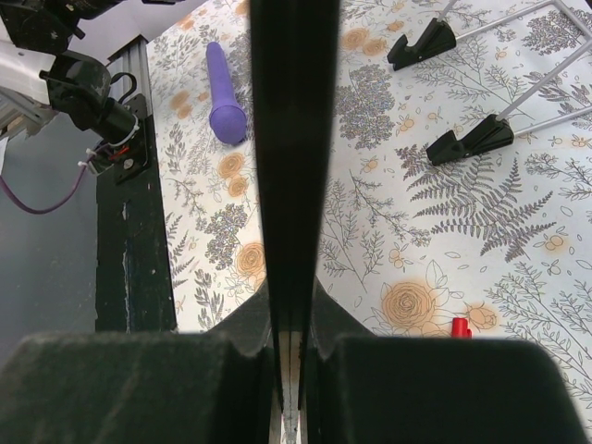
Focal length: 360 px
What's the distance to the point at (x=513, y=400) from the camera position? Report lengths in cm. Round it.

About 3cm

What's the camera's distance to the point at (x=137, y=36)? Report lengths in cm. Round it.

About 79cm

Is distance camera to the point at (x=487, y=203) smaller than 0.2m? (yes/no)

No

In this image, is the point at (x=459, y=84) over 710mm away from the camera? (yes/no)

No

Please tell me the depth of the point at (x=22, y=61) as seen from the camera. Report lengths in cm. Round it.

About 47cm

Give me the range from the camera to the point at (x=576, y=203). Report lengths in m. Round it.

About 0.28m

